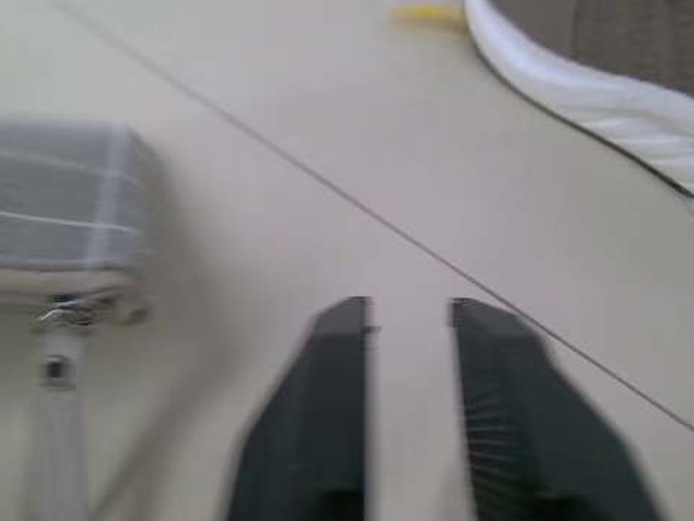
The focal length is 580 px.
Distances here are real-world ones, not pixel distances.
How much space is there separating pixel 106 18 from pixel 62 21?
21 millimetres

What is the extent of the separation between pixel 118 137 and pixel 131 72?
71 mm

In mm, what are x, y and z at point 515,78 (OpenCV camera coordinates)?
(93, -100, 322)

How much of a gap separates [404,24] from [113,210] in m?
0.258

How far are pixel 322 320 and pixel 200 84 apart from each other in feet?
0.692

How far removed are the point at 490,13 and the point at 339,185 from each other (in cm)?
16.5

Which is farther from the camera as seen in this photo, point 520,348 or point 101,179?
point 101,179

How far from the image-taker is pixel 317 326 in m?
0.090

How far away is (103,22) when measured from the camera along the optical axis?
29.3cm

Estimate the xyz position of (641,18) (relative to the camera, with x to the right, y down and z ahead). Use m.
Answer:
(0.139, -0.114, 0.275)

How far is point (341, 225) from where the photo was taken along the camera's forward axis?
22.5cm

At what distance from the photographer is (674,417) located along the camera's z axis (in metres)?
0.192

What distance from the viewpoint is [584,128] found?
0.312m

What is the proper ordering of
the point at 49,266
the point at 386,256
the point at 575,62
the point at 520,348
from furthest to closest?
the point at 575,62
the point at 386,256
the point at 49,266
the point at 520,348

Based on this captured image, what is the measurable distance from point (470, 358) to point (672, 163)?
0.827 feet

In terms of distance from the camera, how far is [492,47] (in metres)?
0.330

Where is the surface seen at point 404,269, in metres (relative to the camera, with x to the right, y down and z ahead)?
(0.021, 0.003, 0.213)

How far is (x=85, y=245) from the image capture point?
0.144 meters

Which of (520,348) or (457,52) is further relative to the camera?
(457,52)

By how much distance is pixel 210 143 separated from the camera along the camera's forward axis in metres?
0.242

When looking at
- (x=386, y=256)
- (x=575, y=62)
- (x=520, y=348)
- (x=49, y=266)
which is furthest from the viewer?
(x=575, y=62)

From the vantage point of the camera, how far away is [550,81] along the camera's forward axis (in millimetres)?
307

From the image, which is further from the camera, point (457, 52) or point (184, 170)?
point (457, 52)
